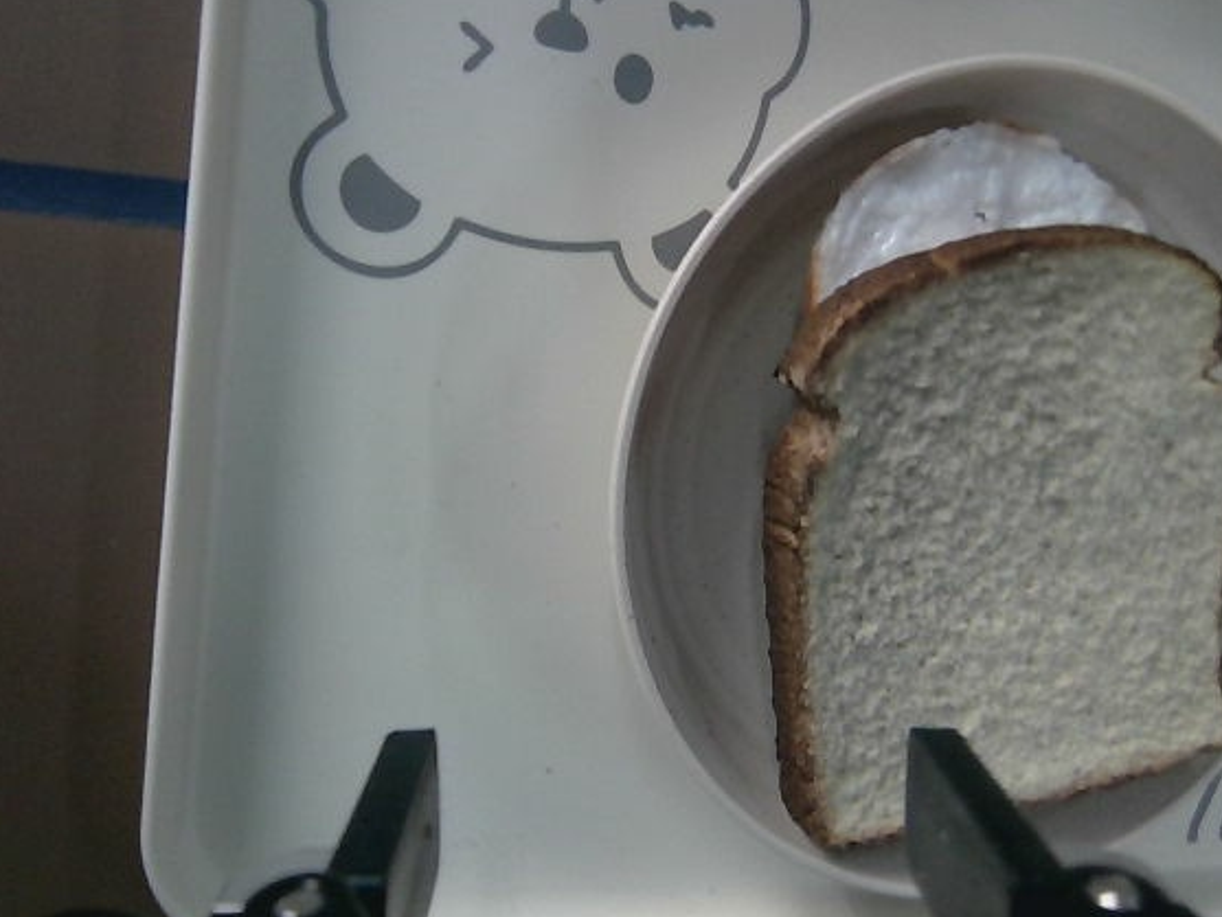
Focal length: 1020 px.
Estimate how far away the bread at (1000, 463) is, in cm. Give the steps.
Physical size ≈ 12.4 cm
Endpoints: (984, 236), (1026, 799)
Size in the image = sqrt((1026 - 984)^2 + (799 - 236)^2) = 565 px
Depth = focal length * physical size / size in the image = 1020 * 12.4 / 565 = 22.4 cm
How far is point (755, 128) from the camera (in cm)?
22.0
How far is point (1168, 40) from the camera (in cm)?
24.0
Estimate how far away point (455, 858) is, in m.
0.22
